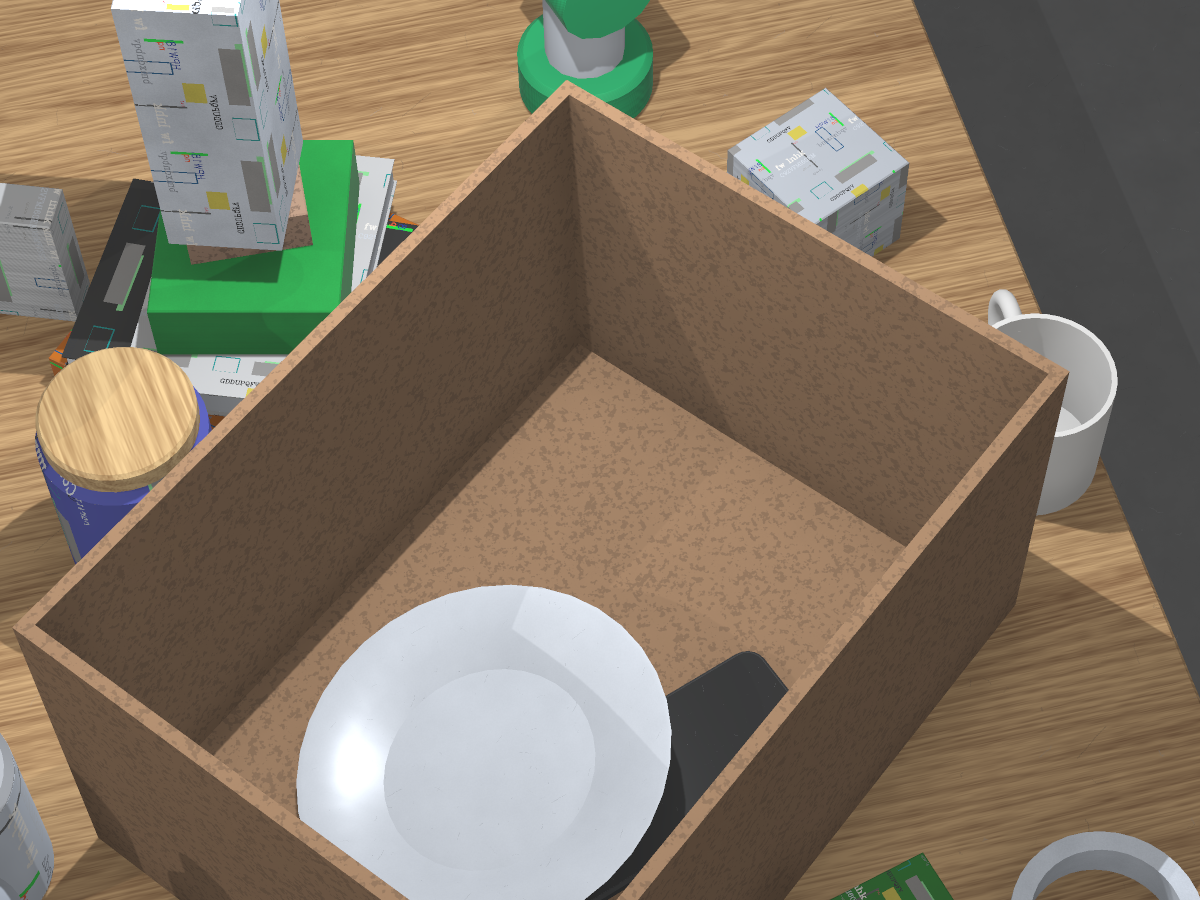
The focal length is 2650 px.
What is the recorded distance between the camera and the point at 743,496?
4.807 ft

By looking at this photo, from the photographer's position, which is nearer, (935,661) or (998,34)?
(935,661)

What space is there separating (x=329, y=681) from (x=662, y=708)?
188 millimetres

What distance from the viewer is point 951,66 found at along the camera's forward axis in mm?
2815

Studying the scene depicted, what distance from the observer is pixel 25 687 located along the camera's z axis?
4.626 ft

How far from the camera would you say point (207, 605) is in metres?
1.309

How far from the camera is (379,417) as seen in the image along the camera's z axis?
4.454 feet

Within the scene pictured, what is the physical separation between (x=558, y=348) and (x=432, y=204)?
5.64 inches

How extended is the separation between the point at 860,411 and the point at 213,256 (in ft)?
1.180

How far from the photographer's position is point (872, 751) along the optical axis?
1326 mm

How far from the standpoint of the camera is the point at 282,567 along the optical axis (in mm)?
1356

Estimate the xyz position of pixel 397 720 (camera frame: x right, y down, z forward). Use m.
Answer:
(-0.106, 0.141, 1.384)

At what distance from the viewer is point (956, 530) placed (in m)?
1.225

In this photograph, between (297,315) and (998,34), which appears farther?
(998,34)

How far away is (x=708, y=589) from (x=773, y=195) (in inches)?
9.13

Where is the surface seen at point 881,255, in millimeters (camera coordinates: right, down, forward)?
(166, -114, 1559)

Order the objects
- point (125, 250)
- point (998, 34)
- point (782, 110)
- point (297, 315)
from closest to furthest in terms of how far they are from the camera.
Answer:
point (297, 315)
point (125, 250)
point (782, 110)
point (998, 34)
